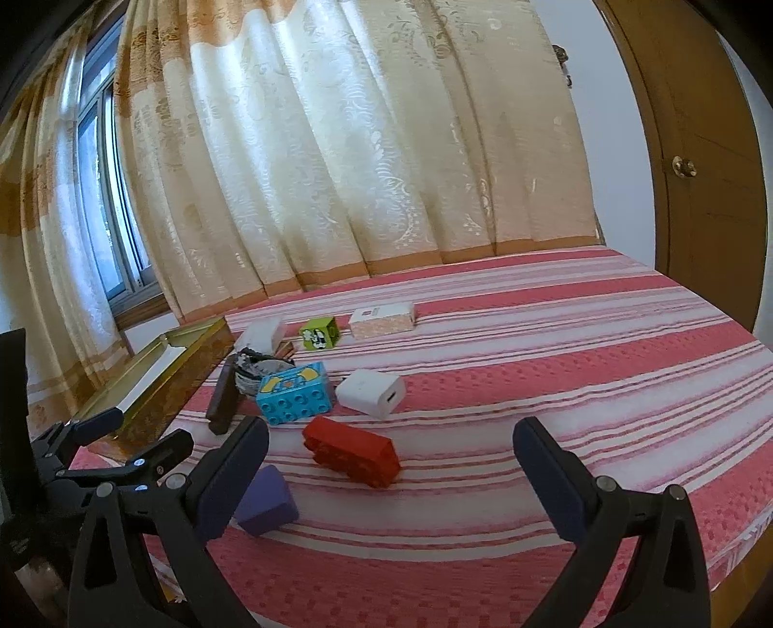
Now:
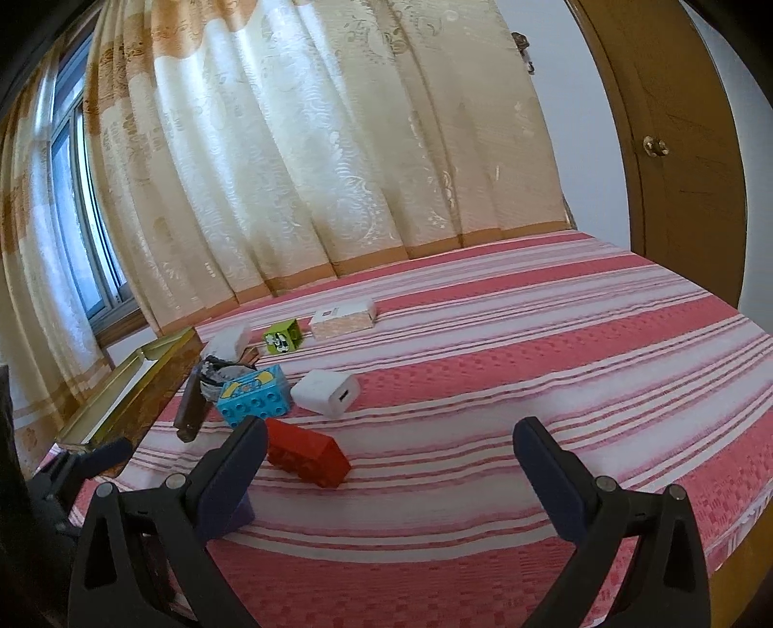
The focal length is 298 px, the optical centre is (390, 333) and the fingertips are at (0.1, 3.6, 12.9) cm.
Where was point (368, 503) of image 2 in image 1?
[418, 503]
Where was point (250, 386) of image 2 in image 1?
[293, 382]
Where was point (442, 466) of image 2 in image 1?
[492, 469]
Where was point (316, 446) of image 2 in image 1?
[373, 446]
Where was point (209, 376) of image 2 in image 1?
[245, 368]
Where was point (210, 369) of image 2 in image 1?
[247, 362]
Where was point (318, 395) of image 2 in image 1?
[365, 395]
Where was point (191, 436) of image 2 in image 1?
[223, 429]
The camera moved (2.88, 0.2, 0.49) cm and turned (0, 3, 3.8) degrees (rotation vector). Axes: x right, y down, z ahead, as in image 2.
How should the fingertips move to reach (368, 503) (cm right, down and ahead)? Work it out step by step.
In image 1: (418, 503)
Lens distortion: too large to triangulate
Depth ~ 15.1 cm
Right of the camera ~ -1.2 cm
Down from the camera ~ 9.8 cm
From the fingertips = (right, down, depth) - fingertips = (-1.2, 9.8, 15.1) - (0.1, 3.6, 12.9) = (-1.3, 6.2, 2.2) cm
If I closed now, would that point be between the fingertips? no
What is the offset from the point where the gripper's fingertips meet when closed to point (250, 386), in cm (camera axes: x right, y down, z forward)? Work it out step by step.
In image 1: (293, 382)
Lens distortion: too large to triangulate
Depth ~ 24.1 cm
Right of the camera ~ -12.4 cm
Down from the camera ~ 4.7 cm
From the fingertips = (right, down, depth) - fingertips = (-12.4, 4.7, 24.1) - (0.1, 3.6, 12.9) = (-12.5, 1.1, 11.2) cm
If I closed now, would that point be between the fingertips? no
